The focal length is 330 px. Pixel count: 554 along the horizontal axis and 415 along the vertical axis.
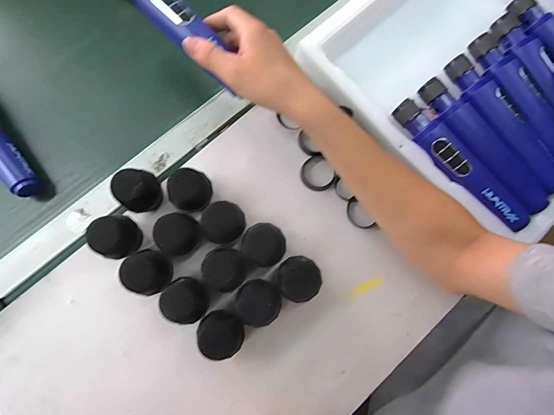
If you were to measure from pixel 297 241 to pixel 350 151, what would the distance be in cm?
13.8

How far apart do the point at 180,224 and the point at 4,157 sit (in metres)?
0.23

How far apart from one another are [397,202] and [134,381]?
0.34m

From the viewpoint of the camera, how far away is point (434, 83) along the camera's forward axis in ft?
1.25

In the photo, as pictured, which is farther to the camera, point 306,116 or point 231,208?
point 231,208

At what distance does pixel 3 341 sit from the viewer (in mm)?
365

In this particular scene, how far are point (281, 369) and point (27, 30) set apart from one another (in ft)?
1.92

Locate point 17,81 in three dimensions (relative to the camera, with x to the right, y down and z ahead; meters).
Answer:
(-0.374, -0.182, 0.483)

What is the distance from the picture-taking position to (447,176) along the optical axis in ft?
1.21

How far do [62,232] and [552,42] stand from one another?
0.63 meters

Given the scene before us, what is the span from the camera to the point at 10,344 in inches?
14.41

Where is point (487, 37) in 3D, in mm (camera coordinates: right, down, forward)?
(256, -208, 395)

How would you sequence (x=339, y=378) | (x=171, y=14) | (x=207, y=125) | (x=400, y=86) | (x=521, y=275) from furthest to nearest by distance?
(x=400, y=86), (x=207, y=125), (x=339, y=378), (x=171, y=14), (x=521, y=275)

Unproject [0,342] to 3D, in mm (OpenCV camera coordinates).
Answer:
(-300, 147, 364)

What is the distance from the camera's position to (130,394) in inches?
14.22

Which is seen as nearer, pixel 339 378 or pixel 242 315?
pixel 242 315

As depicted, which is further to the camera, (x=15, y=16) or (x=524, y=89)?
(x=15, y=16)

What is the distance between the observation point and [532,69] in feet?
1.26

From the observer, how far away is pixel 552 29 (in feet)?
1.27

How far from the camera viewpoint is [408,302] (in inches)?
14.95

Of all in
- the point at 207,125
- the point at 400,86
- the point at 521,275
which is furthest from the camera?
the point at 400,86

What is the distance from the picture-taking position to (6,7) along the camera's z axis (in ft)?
1.58

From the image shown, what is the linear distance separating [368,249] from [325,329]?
10.7 cm
